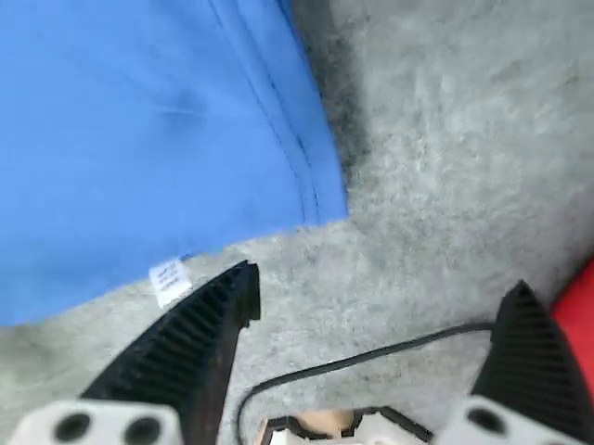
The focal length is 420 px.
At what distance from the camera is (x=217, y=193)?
166mm

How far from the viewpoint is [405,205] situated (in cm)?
16.8

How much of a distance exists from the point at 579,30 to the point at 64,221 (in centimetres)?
20.2

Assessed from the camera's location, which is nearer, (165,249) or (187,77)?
(187,77)

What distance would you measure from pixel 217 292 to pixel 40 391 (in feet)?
0.671

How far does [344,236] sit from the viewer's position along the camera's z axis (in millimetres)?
177

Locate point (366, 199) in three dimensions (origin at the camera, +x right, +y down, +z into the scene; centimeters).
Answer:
(3.0, -0.7, 16.7)

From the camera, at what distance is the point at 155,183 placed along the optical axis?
0.547ft

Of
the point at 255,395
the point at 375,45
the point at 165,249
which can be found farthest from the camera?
the point at 255,395

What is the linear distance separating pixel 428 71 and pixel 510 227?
7.4 cm

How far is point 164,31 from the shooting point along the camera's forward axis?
0.136m

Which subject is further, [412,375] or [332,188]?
[412,375]

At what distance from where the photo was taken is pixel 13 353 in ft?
0.768

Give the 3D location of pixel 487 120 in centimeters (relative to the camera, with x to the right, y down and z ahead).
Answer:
(6.8, -3.4, 14.8)

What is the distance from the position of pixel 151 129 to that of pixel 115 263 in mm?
69

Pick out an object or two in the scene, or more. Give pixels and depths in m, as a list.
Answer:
- blue shirt [140, 138]: 0.157 m

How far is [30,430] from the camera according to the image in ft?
0.235

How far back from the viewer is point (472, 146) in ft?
0.504
